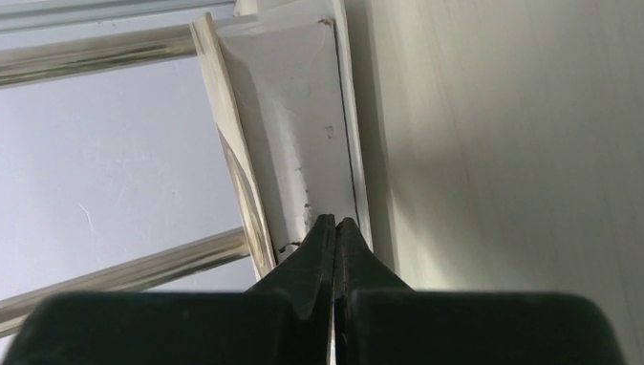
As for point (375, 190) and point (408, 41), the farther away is point (375, 190).
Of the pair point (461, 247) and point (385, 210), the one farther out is point (385, 210).
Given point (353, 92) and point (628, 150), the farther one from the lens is point (353, 92).
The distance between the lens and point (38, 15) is 59 centimetres.
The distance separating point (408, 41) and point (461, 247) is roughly 6 centimetres.
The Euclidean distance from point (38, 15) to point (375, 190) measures 64 centimetres.
